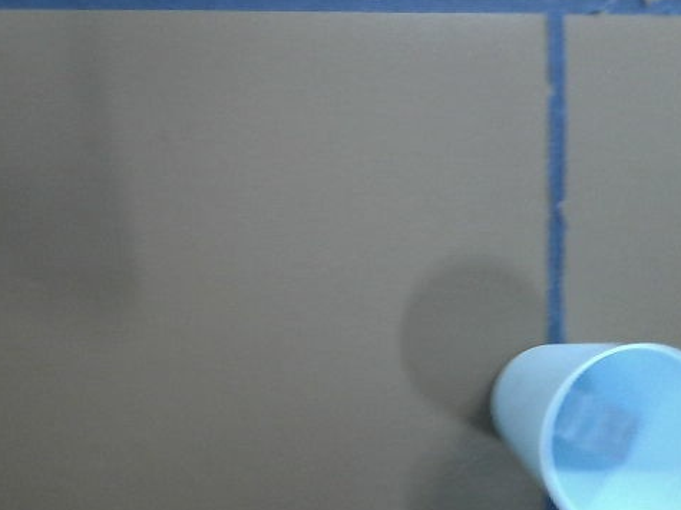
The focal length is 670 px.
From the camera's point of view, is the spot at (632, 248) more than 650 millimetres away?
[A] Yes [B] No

B

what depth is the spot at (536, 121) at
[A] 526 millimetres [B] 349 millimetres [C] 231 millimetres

B

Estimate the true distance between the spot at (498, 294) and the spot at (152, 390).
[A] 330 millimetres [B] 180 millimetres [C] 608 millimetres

B

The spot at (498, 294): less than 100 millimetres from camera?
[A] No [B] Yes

A

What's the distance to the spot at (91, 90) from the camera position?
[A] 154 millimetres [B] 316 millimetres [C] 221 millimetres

B

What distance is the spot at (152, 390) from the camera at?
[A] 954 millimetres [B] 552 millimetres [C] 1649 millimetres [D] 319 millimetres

D

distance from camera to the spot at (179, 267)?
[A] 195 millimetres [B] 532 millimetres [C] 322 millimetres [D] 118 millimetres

C

